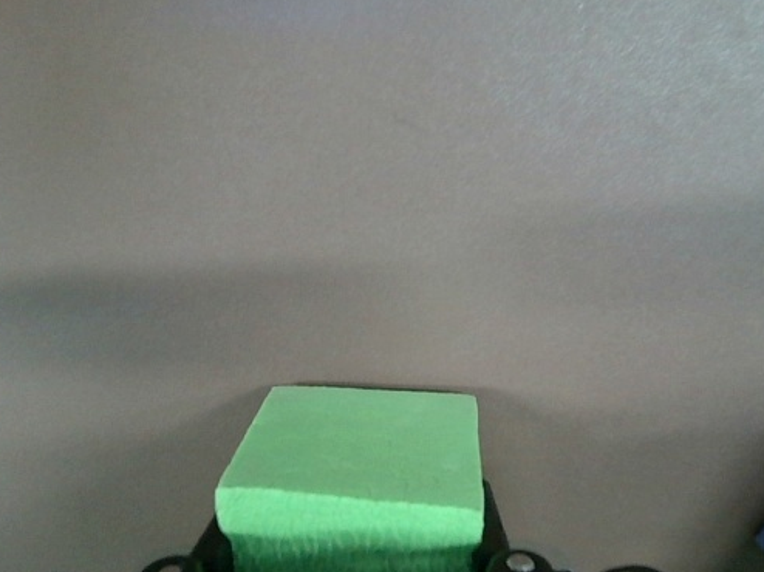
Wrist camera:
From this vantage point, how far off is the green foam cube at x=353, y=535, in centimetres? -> 12.3
